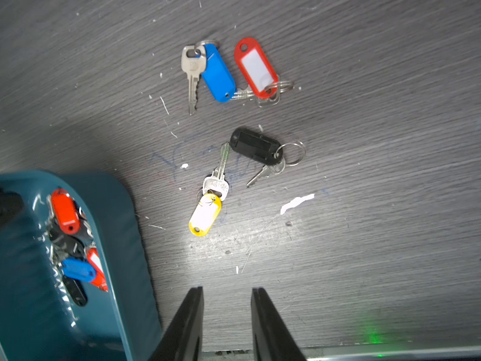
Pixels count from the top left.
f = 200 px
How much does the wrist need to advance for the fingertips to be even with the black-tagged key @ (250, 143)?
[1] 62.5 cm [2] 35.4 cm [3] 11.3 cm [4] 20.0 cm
[3] 11.3 cm
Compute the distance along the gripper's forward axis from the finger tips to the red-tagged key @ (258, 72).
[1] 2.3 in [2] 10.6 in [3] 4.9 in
[3] 4.9 in
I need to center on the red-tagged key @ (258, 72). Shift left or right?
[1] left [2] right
[2] right
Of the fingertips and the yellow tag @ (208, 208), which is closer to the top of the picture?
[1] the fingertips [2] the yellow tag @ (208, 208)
[2] the yellow tag @ (208, 208)
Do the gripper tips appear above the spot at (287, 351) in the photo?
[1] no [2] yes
[2] yes
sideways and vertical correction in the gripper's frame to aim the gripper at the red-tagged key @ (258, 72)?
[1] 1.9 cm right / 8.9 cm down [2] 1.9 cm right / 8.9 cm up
[2] 1.9 cm right / 8.9 cm up
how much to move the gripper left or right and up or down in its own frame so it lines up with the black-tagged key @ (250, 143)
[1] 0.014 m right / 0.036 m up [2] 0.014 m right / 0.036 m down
[1] 0.014 m right / 0.036 m up
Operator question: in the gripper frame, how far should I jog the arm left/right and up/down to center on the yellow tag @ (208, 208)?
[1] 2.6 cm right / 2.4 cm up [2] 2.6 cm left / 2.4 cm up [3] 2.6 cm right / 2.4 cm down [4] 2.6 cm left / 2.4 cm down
[4] 2.6 cm left / 2.4 cm down
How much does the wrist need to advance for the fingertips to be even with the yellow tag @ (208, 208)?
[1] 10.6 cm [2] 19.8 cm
[1] 10.6 cm
